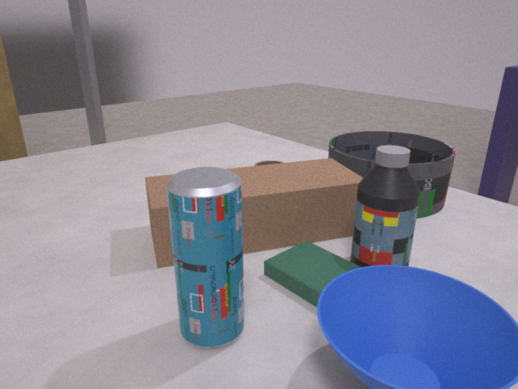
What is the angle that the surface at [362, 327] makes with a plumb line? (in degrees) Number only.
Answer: 39
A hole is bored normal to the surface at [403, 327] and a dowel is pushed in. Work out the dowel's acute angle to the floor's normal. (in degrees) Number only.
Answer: 50
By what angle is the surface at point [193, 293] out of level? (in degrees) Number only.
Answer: 90
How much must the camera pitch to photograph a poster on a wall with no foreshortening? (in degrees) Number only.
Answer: 23
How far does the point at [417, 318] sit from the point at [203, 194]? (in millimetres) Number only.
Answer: 191
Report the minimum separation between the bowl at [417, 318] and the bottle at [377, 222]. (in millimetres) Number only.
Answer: 61
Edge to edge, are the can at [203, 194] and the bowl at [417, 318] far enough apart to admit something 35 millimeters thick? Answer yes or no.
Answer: Yes.
